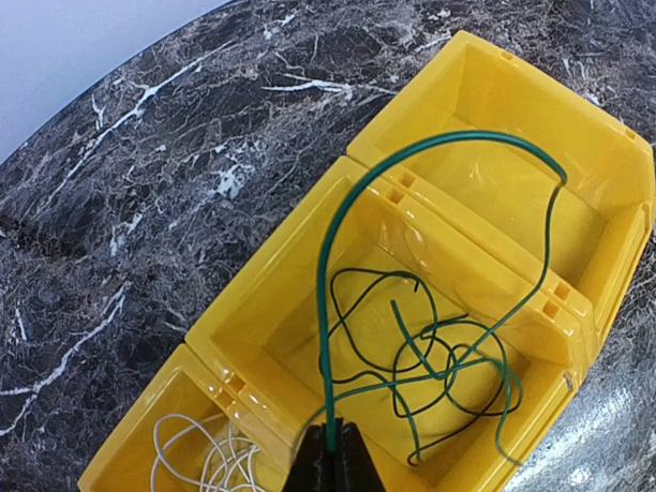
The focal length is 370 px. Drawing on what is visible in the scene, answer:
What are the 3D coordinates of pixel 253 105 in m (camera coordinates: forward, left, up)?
(0.297, 0.064, 0.121)

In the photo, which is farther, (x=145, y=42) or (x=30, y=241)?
(x=145, y=42)

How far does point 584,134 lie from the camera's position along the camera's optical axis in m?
0.178

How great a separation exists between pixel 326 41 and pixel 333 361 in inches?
10.92

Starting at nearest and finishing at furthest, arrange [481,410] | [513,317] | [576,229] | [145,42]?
1. [513,317]
2. [481,410]
3. [576,229]
4. [145,42]

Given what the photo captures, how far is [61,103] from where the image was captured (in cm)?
37.8

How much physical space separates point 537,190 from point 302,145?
0.586 ft

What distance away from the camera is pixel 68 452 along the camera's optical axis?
0.229 m

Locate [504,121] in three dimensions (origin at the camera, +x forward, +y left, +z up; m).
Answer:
(0.224, -0.121, 0.085)

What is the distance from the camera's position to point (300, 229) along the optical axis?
0.171 m

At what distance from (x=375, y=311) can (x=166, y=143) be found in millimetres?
233

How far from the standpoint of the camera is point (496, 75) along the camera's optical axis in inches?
7.69

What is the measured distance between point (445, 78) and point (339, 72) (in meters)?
0.125

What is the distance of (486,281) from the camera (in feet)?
0.500

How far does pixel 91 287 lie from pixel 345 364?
224 millimetres

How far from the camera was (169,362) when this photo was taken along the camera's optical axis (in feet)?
0.521

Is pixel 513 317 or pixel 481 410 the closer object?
pixel 513 317

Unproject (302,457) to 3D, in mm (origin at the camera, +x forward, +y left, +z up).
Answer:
(74, 6, -48)

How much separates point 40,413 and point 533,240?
43.7 centimetres

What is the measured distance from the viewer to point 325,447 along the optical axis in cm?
8.0

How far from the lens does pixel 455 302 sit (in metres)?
0.214

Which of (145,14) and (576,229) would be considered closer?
(576,229)

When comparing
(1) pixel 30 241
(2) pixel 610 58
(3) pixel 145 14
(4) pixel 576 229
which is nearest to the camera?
(4) pixel 576 229
